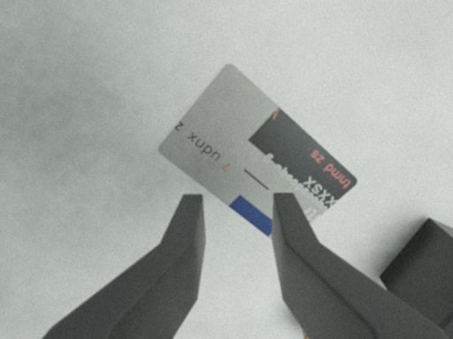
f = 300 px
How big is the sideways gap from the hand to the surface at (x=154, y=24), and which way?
Something like 3.6 cm to the left.
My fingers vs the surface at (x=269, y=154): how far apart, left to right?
Approximately 1.5 cm to the right.
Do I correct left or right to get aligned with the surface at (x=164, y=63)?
Left, that's it.
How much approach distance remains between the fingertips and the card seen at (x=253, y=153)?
4.1 cm.
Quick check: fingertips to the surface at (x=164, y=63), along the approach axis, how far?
Roughly 4.3 cm ahead of the tips.
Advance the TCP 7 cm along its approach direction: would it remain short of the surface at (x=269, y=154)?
No.
